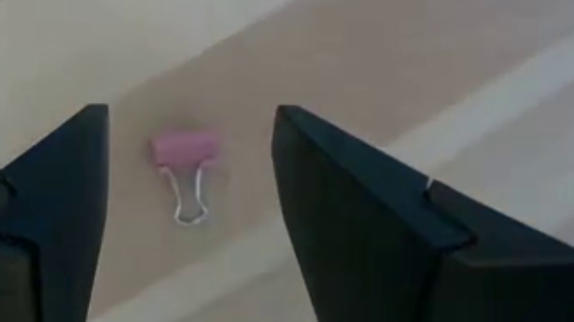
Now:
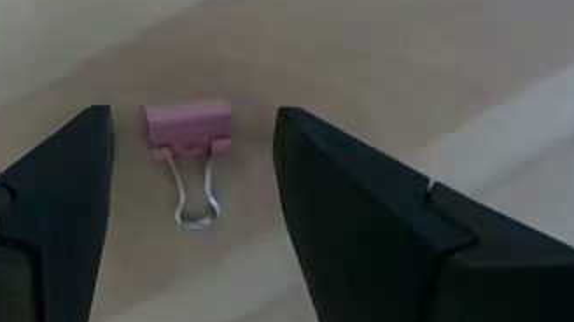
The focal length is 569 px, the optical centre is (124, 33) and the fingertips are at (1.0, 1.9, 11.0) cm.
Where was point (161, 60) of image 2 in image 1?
[164, 104]
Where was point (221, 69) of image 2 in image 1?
[212, 107]
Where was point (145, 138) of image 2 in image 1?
[151, 159]
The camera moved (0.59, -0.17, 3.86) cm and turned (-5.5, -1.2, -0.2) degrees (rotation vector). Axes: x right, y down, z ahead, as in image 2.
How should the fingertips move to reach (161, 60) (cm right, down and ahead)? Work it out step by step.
Same point in image 1: (164, 104)
Lens distortion: small, but there's too little parallax to triangulate reliably
Estimated depth ≈ 9.9 cm
Right of the camera = (x - centre x) × depth / focal length = (161 - 124) × 9.9 / 569 = 0.6 cm
Down from the camera = (y - centre y) × depth / focal length = (60 - 33) × 9.9 / 569 = 0.5 cm
From the fingertips = (right, down, depth) - fingertips = (0.6, 0.5, 9.9) - (1.0, 1.9, 11.0) = (-0.4, -1.4, -1.1) cm
Is that point where the fingertips would close? maybe
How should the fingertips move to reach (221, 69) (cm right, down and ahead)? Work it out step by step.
Same point in image 1: (212, 107)
Lens distortion: small
With the camera's turn undone = (212, 107) rotated by (5.5, 1.2, 0.2) degrees = (223, 52)
Disparity in y = 52 - 69 = -17 px
Pixels from centre = 52 - 33 = 19 px
Depth = (focal length × move down - pixels from centre × move ahead) / disparity = (569 × (-0.17) - 19 × 3.86) / (-17) = (-96.73 - 73.34) / (-17) = -170.07 / (-17) = 10.0 cm
Right of the camera = (x - centre x) × depth / focal length = (221 - 124) × 10.0 / 569 = 1.7 cm
Down from the camera = (y - centre y) × depth / focal length = (69 - 33) × 10.0 / 569 = 0.6 cm
From the fingertips = (right, down, depth) - fingertips = (1.7, 0.6, 10.0) - (1.0, 1.9, 11.0) = (0.7, -1.3, -1.0) cm
Is that point where the fingertips would close? maybe
